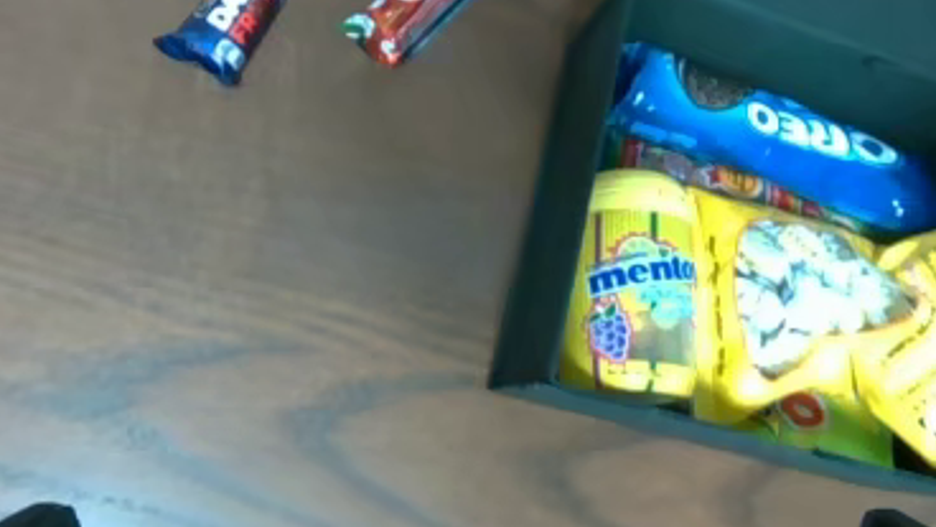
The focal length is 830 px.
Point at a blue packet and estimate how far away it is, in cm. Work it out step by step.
Position in the image: (693, 113)
Endpoints: (766, 179), (796, 103)
Apparent span = √((796 − 766)² + (179 − 103)²) = 82 px
Real span ≈ 3.9 cm
Depth = focal length × real span ÷ apparent span = 830 × 3.9 ÷ 82 = 39.5 cm
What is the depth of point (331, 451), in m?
0.365
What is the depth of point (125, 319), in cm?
35.9
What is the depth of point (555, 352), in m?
0.309
